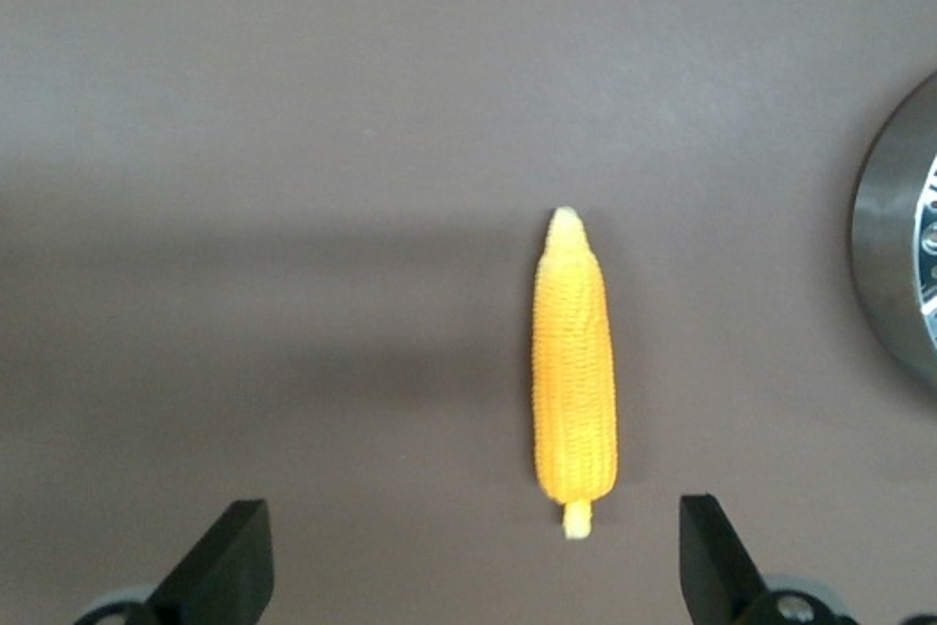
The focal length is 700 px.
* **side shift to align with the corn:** 43 millimetres to the right
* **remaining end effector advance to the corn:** 247 millimetres
